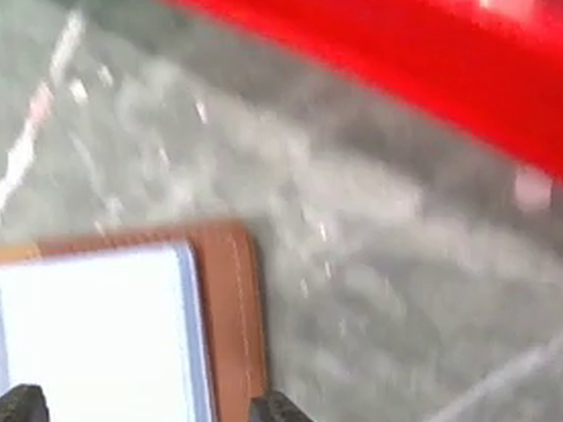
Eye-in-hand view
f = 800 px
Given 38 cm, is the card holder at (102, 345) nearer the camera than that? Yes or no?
yes
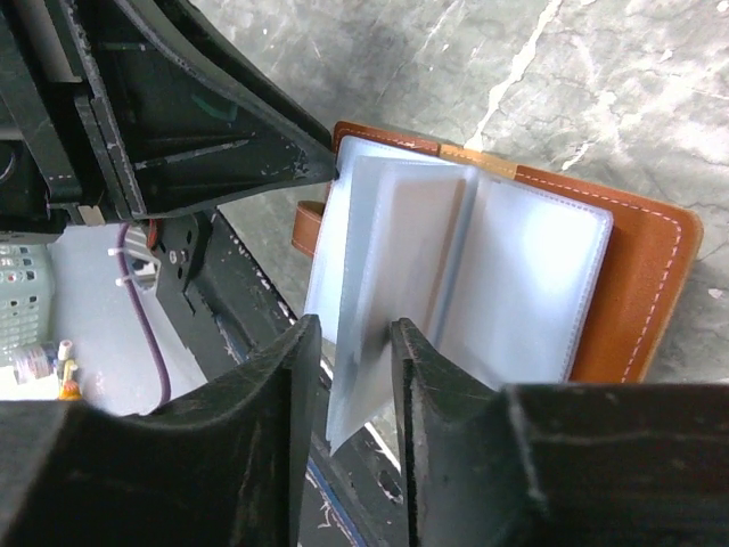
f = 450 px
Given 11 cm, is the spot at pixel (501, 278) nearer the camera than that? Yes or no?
no
